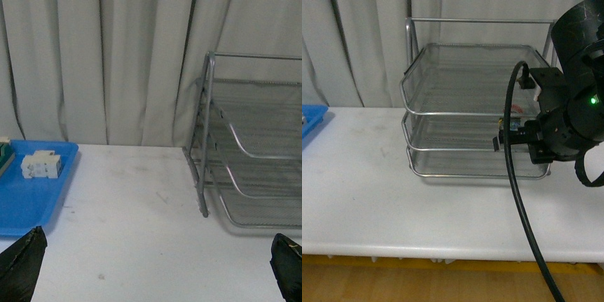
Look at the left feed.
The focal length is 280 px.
How far should the end effector advance along its axis to be level with the rack at (206, 140) in cm?
40.4
Should the hand be moved left or right to match up with the rack at (206, 140)?
right
